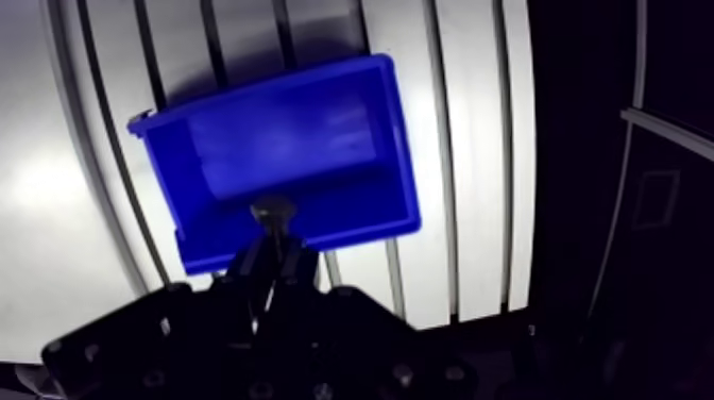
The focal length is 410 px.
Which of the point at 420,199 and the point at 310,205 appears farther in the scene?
the point at 420,199

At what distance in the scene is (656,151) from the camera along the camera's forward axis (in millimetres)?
1240

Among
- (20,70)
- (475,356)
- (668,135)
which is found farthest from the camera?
(668,135)

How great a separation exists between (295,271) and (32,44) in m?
0.290

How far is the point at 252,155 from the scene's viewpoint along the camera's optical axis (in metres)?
0.287

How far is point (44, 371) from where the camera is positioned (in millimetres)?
377

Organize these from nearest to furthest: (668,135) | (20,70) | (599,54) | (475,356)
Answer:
1. (20,70)
2. (475,356)
3. (668,135)
4. (599,54)

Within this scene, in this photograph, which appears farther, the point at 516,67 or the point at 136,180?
the point at 136,180

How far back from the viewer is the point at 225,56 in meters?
0.257

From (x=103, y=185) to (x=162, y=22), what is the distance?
14.1 cm

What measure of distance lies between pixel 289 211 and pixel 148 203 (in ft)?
0.651

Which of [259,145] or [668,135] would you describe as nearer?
[259,145]

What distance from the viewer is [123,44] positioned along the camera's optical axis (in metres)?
0.246

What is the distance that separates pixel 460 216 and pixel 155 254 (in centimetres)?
26.0

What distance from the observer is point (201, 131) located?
0.276 meters

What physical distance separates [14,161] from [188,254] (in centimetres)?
20.1

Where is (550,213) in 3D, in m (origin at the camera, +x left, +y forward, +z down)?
(-0.765, 1.443, 0.009)

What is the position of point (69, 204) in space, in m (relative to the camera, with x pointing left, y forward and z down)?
(0.240, 0.284, -0.005)

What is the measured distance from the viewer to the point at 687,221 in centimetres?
115.7

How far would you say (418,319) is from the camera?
0.360 metres

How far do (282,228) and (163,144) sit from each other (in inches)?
5.84

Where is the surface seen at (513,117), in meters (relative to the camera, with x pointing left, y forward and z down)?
(-0.121, 0.284, -0.070)

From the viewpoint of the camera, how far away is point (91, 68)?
25.2cm
